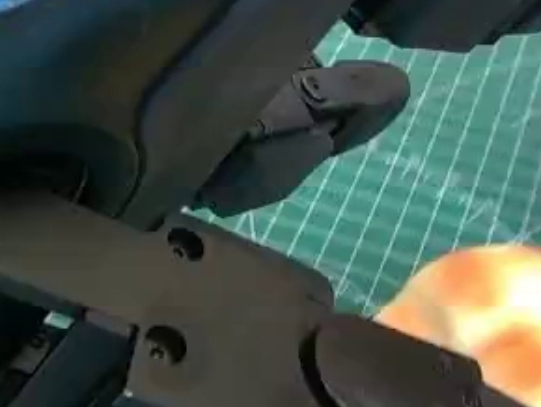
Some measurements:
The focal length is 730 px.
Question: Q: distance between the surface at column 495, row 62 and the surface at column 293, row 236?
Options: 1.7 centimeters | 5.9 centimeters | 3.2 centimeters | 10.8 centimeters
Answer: 10.8 centimeters

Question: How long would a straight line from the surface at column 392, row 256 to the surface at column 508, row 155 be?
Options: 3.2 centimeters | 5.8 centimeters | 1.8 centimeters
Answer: 5.8 centimeters

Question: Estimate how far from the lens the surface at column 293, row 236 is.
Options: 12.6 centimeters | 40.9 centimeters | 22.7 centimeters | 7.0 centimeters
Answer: 22.7 centimeters

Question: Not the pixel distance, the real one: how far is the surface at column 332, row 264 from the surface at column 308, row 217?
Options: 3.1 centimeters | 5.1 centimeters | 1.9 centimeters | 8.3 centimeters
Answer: 1.9 centimeters

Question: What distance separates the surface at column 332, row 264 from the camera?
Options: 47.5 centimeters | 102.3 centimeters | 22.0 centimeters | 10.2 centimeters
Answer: 22.0 centimeters

